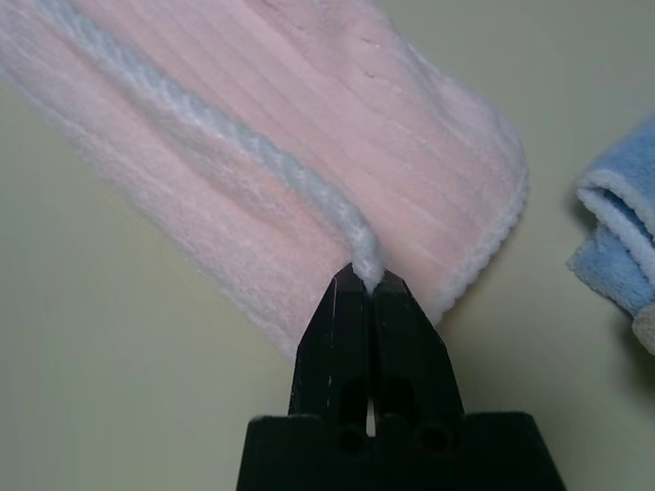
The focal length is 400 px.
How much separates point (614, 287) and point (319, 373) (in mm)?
166

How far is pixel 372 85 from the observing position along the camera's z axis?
0.196 metres

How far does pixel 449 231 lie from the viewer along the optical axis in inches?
7.03

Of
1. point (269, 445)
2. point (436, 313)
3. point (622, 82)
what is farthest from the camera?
point (622, 82)

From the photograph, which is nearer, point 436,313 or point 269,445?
point 269,445

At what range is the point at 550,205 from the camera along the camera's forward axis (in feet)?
0.676

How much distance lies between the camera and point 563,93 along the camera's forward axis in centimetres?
22.4

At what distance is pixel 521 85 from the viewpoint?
8.82 inches

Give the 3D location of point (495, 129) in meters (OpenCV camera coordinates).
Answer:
(0.087, -0.059, 0.200)

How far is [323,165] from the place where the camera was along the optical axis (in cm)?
18.6

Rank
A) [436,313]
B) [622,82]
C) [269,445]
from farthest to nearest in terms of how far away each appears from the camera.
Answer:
1. [622,82]
2. [436,313]
3. [269,445]

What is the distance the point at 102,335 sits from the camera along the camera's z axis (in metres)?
0.181

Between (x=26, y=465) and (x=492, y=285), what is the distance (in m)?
0.221

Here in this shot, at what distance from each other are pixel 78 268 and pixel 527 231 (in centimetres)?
22.0

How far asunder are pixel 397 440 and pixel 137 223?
0.168 metres

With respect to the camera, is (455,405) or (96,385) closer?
(455,405)

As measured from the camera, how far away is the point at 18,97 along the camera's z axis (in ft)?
0.679

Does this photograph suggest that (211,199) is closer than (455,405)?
No

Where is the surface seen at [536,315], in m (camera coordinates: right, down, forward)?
(0.103, 0.033, 0.192)

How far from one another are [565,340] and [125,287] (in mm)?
208

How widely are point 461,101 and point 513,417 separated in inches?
6.79

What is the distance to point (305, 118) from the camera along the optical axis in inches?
7.60

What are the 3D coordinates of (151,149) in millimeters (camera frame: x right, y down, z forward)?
(-77, -44, 181)
